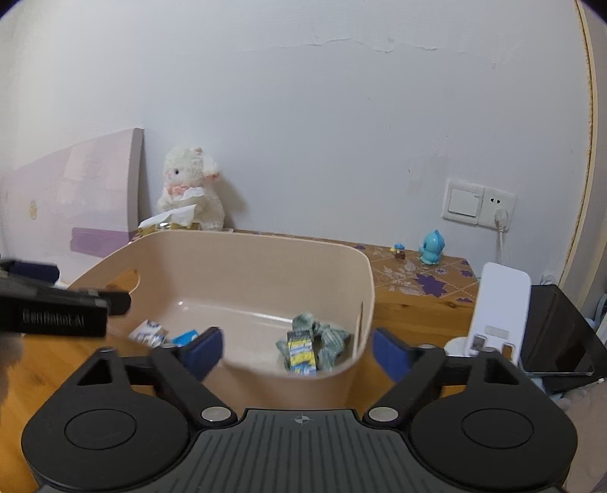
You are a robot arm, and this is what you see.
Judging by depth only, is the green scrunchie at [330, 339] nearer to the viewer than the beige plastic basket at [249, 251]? yes
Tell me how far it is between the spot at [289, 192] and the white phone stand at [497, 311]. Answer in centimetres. The estimated distance from the white phone stand at [497, 311] to the spot at [289, 192] is 48 cm.
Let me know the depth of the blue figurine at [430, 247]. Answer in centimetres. Relative to the camera, the blue figurine at [430, 247] sits at a depth of 51 cm.
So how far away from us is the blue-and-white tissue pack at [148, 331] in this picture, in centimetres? The depth of the blue-and-white tissue pack at [148, 331] is 31 cm.
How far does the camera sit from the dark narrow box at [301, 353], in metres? The z-distance from the camera to the dark narrow box at [301, 353] is 0.26 m.
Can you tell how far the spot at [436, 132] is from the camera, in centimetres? From the viewpoint of this photo, the spot at [436, 132] is 47 cm away.
